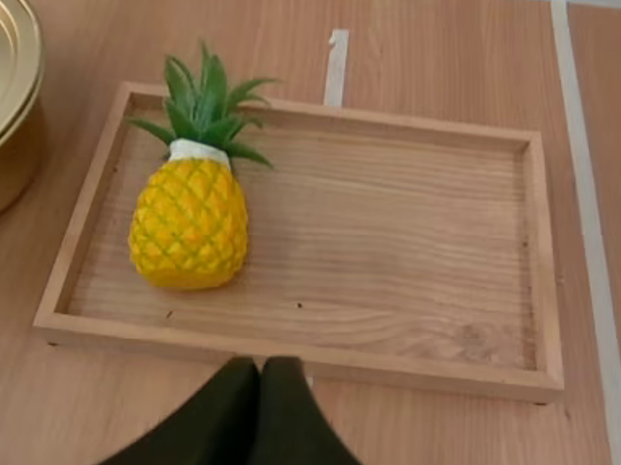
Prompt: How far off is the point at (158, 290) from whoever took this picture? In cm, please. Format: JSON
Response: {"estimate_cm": 33.5}

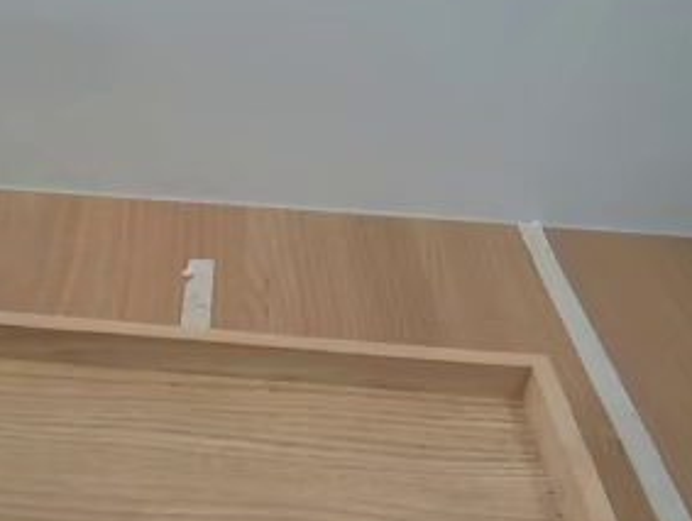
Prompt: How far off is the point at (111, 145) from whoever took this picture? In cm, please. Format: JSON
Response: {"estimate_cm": 46.1}

